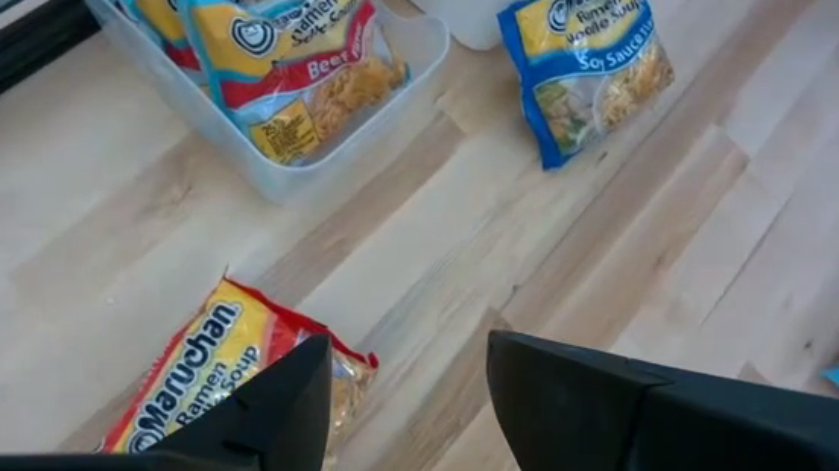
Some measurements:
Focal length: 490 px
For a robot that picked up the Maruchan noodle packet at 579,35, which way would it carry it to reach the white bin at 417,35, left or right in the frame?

left

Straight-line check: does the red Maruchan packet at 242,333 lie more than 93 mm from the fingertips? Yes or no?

yes

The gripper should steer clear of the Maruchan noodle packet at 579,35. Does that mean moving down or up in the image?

down

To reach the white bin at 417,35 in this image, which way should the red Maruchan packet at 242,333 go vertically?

up

